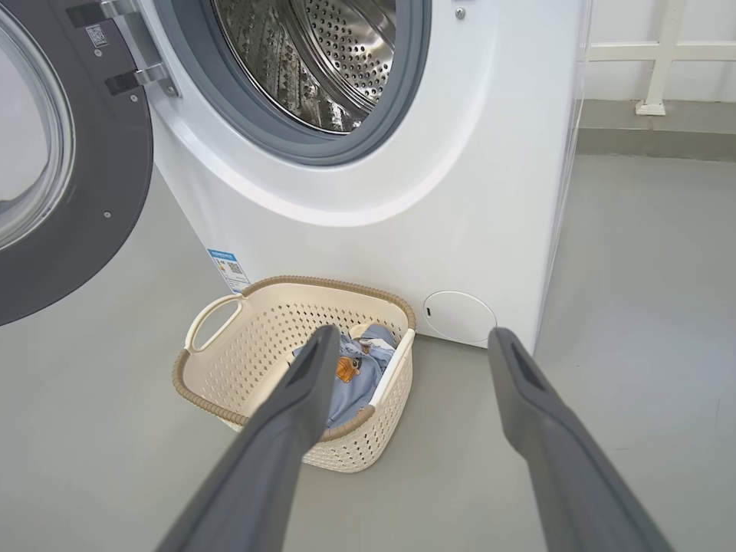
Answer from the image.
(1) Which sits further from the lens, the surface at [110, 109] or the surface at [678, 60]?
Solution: the surface at [678, 60]
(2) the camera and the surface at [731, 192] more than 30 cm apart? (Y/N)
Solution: Y
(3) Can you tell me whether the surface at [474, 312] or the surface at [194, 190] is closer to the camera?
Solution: the surface at [474, 312]
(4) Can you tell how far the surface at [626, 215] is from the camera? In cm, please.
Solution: 73.6 cm
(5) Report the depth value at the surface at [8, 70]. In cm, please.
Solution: 38.6 cm
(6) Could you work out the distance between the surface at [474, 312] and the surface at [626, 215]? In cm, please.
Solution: 49.4 cm
